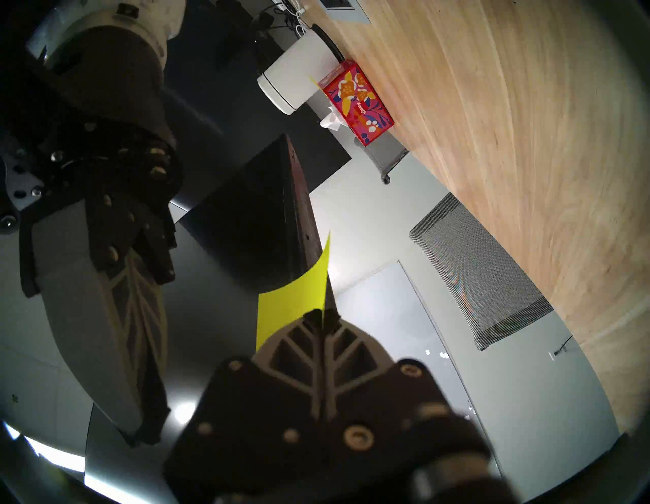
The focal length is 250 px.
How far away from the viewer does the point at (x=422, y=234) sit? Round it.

Approx. 85 centimetres.

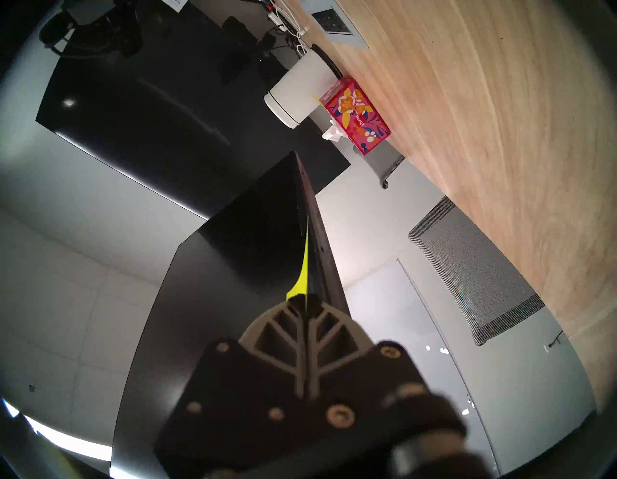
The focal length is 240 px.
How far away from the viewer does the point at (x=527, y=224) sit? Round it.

Approx. 28 centimetres.

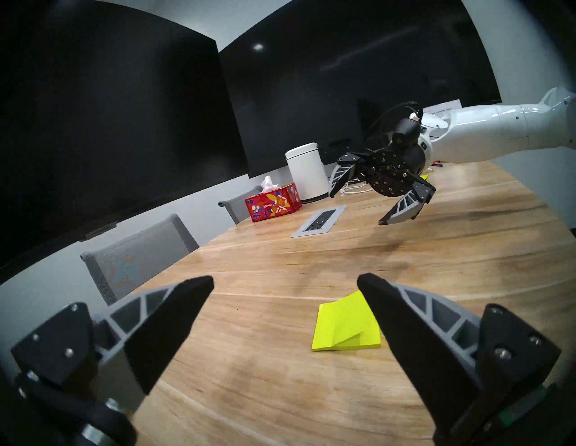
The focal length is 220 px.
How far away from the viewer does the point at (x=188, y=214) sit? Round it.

Approx. 241 centimetres.

